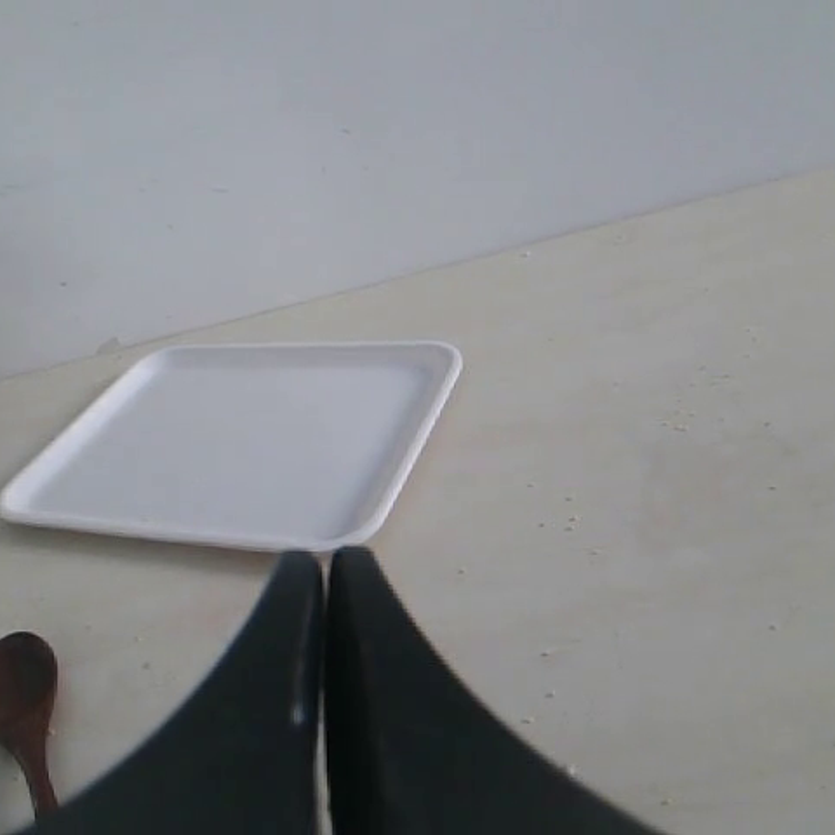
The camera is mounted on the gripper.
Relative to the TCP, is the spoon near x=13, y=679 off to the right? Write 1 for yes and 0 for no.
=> 0
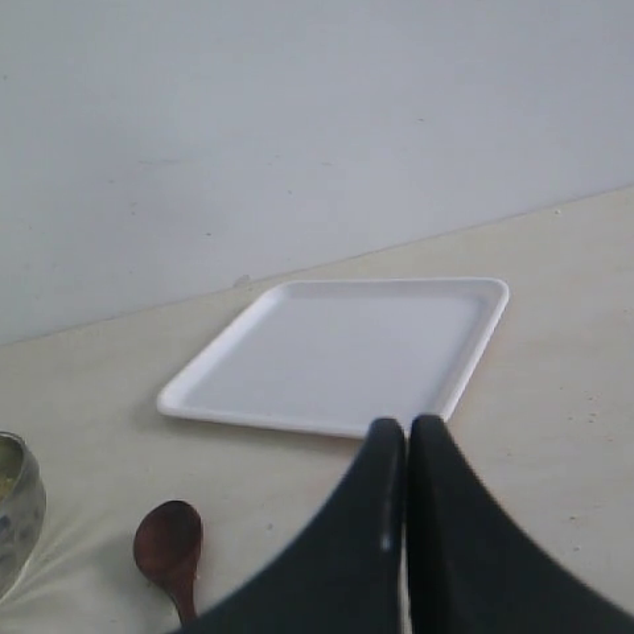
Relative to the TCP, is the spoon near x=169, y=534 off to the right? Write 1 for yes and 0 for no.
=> 0
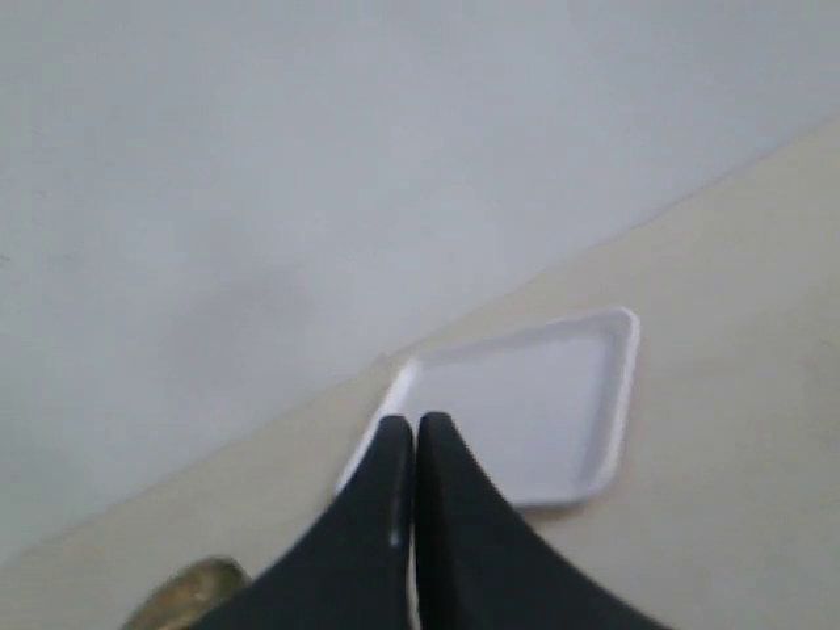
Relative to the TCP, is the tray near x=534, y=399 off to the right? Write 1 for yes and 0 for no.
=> 1
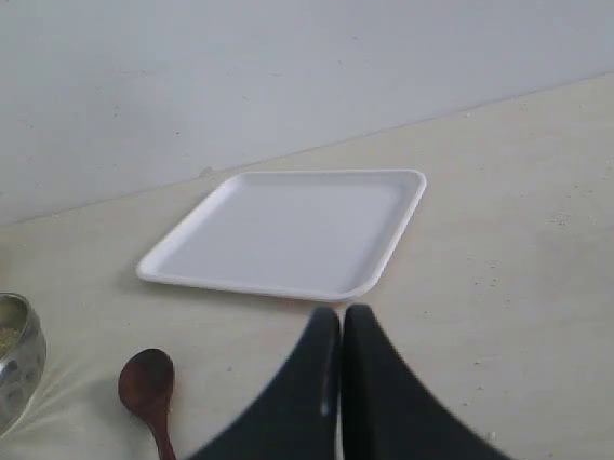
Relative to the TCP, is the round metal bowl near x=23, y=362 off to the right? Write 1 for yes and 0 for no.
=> 0
